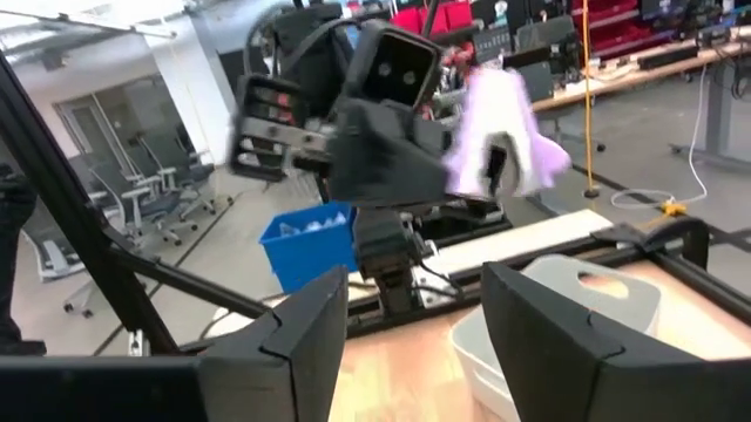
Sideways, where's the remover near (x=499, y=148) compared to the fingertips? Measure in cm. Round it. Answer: Something like 4 cm right.
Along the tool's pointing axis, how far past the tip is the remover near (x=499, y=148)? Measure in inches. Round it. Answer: About 2 in.
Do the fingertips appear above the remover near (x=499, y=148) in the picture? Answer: No.
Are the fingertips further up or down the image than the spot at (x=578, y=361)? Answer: In the image, the fingertips appear further up.
